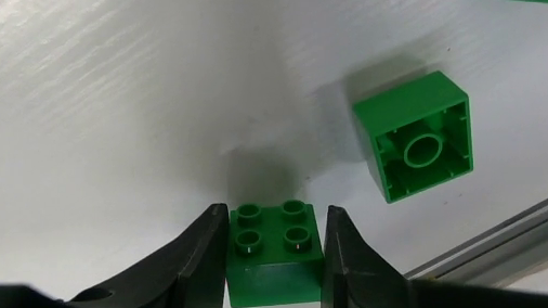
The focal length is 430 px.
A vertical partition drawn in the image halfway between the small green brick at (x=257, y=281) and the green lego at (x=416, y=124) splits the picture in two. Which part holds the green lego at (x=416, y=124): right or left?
right

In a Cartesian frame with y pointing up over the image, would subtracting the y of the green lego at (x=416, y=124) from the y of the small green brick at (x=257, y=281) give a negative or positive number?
negative

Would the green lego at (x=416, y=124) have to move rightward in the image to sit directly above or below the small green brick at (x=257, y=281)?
no

